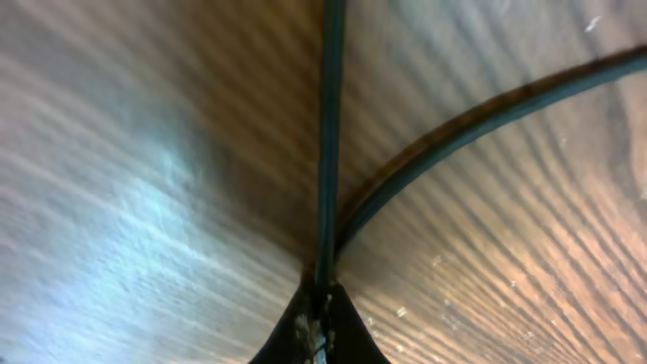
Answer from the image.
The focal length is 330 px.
Range to the point at (367, 195)? A rough figure will do. Use a full sentence.
Answer:
Seen from the camera, the point at (367, 195) lies at a depth of 8 cm.
Range to the point at (96, 203)? A rough figure will do. Use a full sentence.
Answer:
Seen from the camera, the point at (96, 203) lies at a depth of 7 cm.
Range to the point at (378, 116)? A rough figure will do. Use a full sentence.
Answer:
Seen from the camera, the point at (378, 116) lies at a depth of 7 cm.
Range to the point at (387, 164)? A rough figure will do. Use a full sentence.
Answer:
Seen from the camera, the point at (387, 164) lies at a depth of 8 cm.
Range to the point at (566, 121)? A rough figure will do. Use a full sentence.
Answer:
Seen from the camera, the point at (566, 121) lies at a depth of 8 cm.
